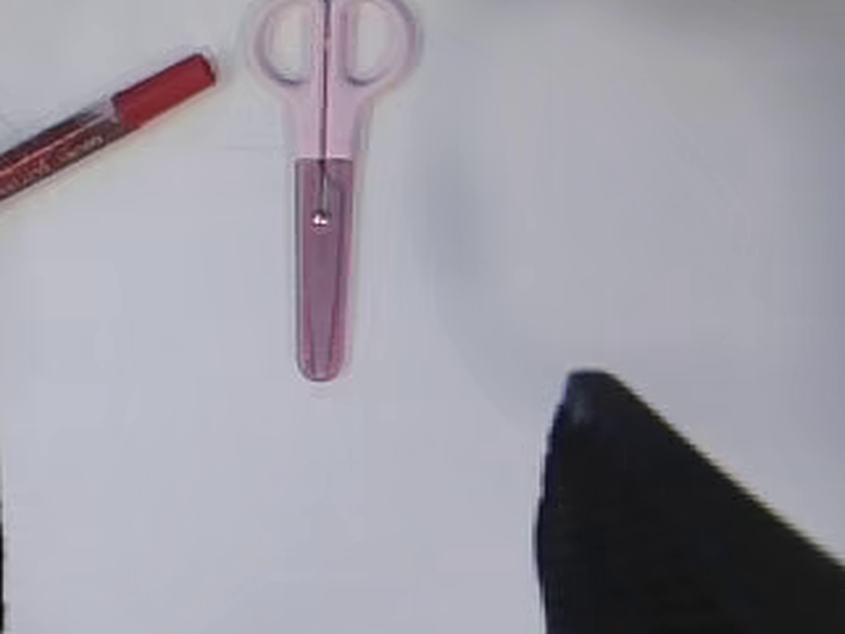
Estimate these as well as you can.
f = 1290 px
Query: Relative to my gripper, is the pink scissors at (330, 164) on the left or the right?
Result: right
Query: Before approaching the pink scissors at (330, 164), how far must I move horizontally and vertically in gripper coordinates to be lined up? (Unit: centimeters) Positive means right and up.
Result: [2.6, -10.0]
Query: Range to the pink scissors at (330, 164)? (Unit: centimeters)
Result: 40.4
